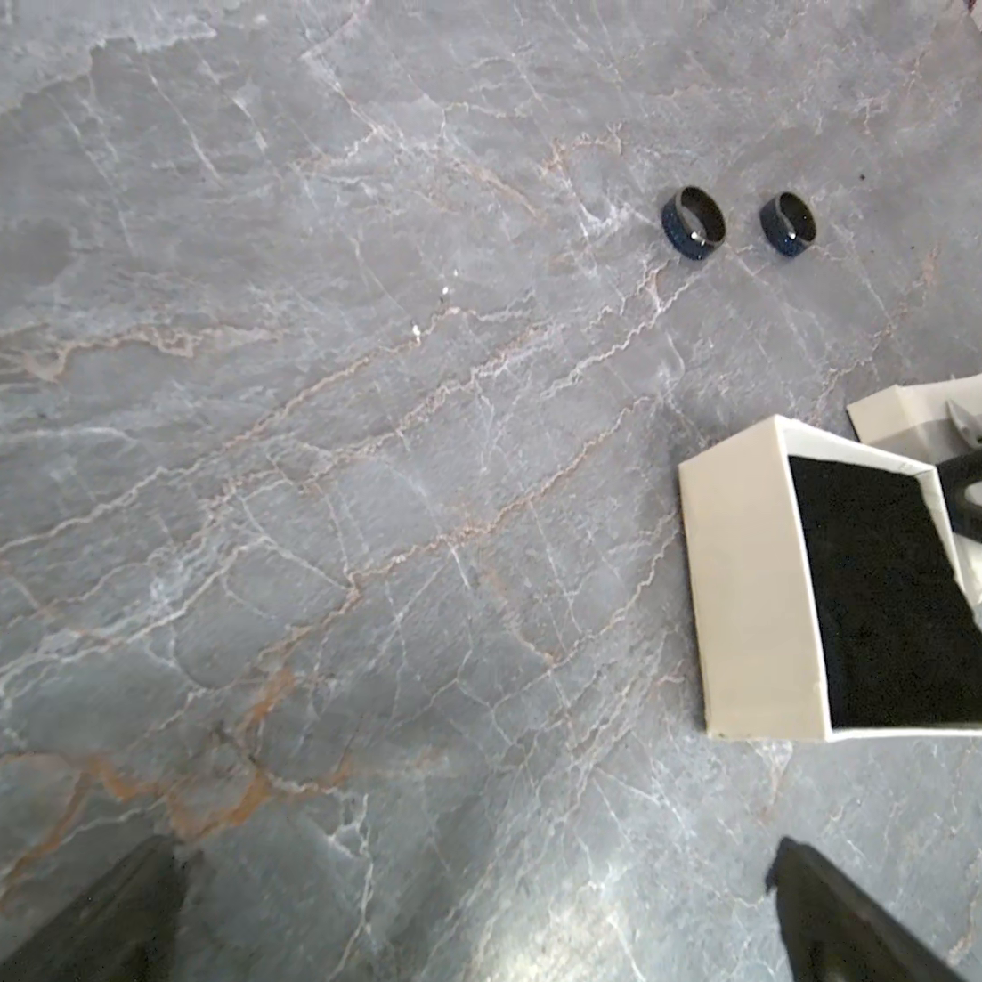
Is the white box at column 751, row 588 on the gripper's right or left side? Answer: Confirmed: right.
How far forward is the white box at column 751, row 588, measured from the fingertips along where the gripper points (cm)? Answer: Looks like 6.2cm.
